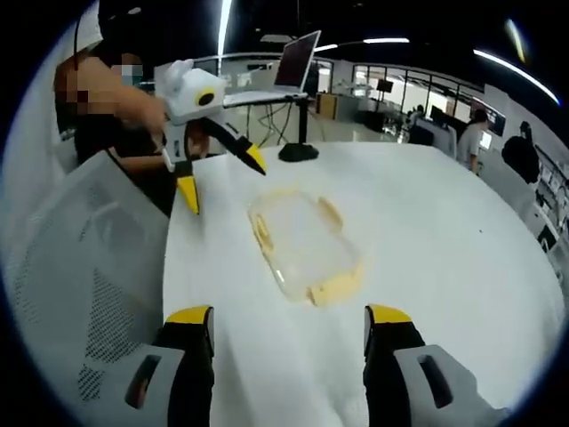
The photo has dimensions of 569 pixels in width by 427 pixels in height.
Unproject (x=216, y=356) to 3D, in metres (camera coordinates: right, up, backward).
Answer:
(-0.065, -0.127, -0.131)

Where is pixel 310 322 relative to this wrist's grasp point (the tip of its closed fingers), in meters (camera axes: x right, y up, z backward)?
(0.012, -0.046, -0.036)

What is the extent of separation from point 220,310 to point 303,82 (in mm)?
616

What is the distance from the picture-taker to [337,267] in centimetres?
21.5

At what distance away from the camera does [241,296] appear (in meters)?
0.18

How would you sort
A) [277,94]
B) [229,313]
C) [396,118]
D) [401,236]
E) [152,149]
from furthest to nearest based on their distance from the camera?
[396,118]
[152,149]
[277,94]
[401,236]
[229,313]

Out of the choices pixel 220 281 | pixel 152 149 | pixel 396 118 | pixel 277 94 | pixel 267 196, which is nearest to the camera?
pixel 220 281

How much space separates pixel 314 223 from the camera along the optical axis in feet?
0.90

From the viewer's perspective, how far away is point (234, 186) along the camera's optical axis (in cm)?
34.8

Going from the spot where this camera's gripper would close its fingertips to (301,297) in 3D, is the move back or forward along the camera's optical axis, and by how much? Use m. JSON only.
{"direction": "forward", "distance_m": 0.058}

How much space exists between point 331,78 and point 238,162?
5906 millimetres

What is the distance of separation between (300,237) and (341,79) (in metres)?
6.03

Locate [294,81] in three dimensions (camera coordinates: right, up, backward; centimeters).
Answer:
(2.6, 47.4, -52.1)

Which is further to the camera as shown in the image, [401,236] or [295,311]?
[401,236]

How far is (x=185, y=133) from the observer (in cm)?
21.2

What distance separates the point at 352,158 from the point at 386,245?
0.31 m

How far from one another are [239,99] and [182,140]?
39.4 centimetres

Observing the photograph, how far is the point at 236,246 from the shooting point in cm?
23.6

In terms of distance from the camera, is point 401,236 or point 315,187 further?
point 315,187

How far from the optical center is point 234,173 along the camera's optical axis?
39.1 cm

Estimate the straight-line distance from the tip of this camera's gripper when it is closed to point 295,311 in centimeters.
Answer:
5.9

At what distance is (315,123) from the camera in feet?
13.26

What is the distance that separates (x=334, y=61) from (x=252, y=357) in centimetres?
646.1

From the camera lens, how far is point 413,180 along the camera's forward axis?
16.27 inches

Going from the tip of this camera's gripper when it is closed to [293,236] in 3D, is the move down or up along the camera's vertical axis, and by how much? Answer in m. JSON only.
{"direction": "up", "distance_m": 0.033}

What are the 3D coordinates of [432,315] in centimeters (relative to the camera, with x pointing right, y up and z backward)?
(17.5, -11.6, -15.3)

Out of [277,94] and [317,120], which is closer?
[277,94]
